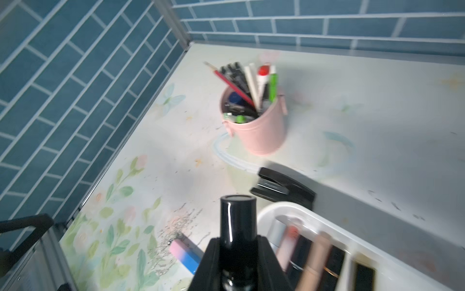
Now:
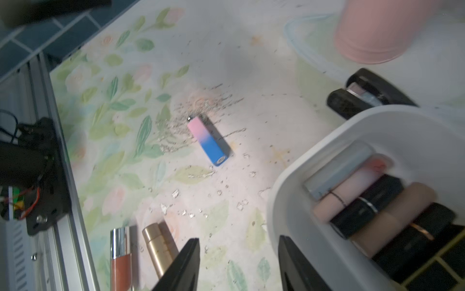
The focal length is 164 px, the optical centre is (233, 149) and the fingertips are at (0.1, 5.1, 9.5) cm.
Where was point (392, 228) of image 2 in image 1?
[314, 277]
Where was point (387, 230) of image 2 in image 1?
[311, 280]
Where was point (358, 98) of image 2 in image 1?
[266, 189]
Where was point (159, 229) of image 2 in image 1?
out of view
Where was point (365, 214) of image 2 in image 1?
[295, 274]
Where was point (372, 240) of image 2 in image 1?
[305, 290]
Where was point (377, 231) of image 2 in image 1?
[307, 283]
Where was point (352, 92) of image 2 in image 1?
[262, 184]
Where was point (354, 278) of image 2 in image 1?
out of view
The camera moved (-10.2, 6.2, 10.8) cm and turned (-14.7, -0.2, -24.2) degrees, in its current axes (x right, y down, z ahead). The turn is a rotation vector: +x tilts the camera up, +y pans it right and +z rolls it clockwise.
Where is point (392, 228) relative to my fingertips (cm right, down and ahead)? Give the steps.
In image 1: (314, 277)
Lens distortion: small
Without the rotation = (314, 277) rotated by (14.7, 0.2, 24.2) degrees = (259, 238)
Parallax in x = 259 - 392 = -133 px
Pixels from centre = 259 - 233 = 26 px
Depth = (focal length · move right - pixels from centre · move ahead) / parallax = (164 · (-10.2) - 26 · 10.8) / (-133) = (-1672.8 - 280.8) / (-133) = -1953.6 / (-133) = 14.7 cm
Right of the camera ≈ 14.3 cm
Down from the camera ≈ 6.6 cm
From the fingertips = (right, down, depth) - fingertips = (14.3, 6.6, 14.7) - (0.1, 5.1, 9.5) = (14.2, 1.5, 5.2) cm
Between the fingers? no
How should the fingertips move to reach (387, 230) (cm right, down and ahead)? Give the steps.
In image 1: (311, 280)
Lens distortion: small
Without the rotation = (311, 280) rotated by (14.7, 0.2, 24.2) degrees = (256, 239)
Parallax in x = 256 - 387 = -131 px
Pixels from centre = 256 - 233 = 23 px
Depth = (focal length · move right - pixels from centre · move ahead) / parallax = (164 · (-10.2) - 23 · 10.8) / (-131) = (-1672.8 - 248.4) / (-131) = -1921.2 / (-131) = 14.7 cm
Right of the camera ≈ 13.8 cm
Down from the camera ≈ 6.7 cm
From the fingertips = (right, down, depth) - fingertips = (13.8, 6.7, 14.7) - (0.1, 5.1, 9.5) = (13.7, 1.6, 5.2) cm
Between the fingers? no
